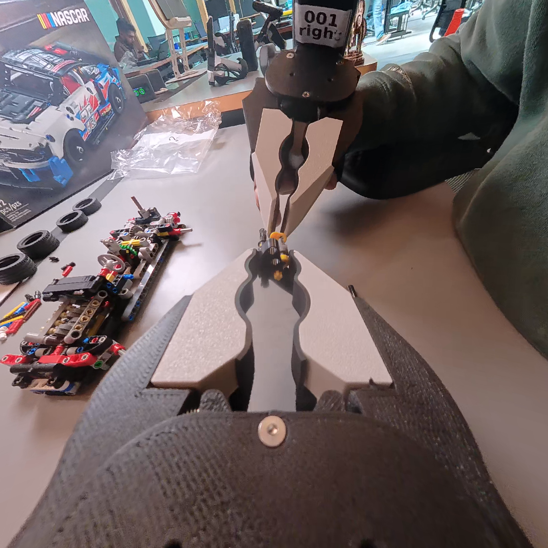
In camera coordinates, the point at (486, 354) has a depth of 15.7 cm.
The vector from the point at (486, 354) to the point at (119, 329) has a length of 30.2 cm.
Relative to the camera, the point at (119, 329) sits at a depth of 22.3 cm.
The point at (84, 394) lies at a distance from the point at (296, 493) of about 22.6 cm.
